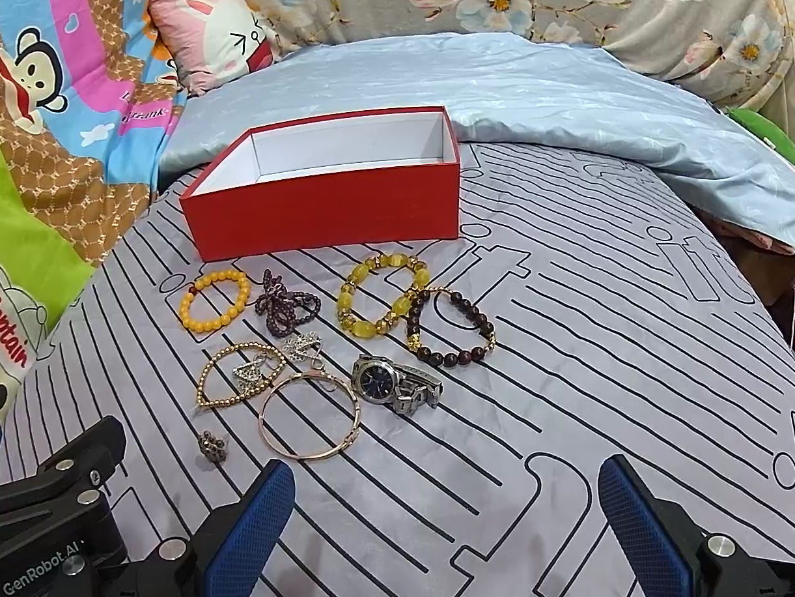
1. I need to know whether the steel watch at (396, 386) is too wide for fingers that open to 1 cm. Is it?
yes
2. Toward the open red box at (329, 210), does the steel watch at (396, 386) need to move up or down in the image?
up
